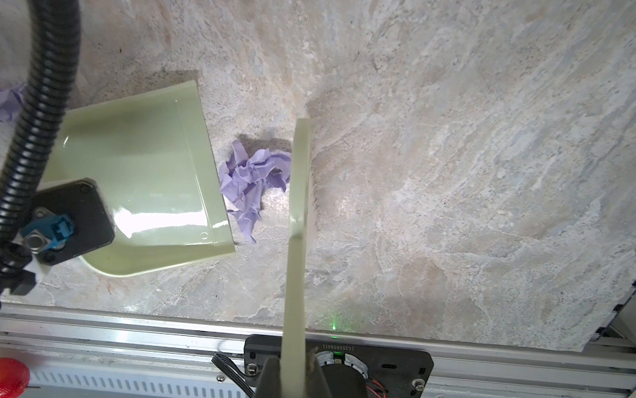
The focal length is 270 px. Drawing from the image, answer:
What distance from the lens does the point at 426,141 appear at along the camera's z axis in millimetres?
211

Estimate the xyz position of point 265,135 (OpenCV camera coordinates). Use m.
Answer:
(-0.042, -0.043, 0.203)

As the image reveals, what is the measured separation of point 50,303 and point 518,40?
1.516ft

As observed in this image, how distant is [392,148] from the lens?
212 millimetres

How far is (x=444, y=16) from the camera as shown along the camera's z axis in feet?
0.60

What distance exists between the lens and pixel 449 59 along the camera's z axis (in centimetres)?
19.2

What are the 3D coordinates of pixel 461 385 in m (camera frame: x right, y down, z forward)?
(0.150, 0.186, 0.297)

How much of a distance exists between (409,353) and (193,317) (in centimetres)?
22.4

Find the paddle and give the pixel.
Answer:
(298, 208)

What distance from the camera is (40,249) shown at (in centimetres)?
9.5

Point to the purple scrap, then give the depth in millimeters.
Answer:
(254, 183), 210 millimeters

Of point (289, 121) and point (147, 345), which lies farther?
point (147, 345)

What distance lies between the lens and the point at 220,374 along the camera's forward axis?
29.5 cm

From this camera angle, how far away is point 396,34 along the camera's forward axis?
18.4 cm

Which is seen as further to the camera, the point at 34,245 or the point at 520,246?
the point at 520,246

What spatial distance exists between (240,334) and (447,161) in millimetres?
248

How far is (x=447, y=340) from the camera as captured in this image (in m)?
0.28

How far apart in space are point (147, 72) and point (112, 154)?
6.9 cm

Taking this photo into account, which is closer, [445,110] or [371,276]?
[445,110]
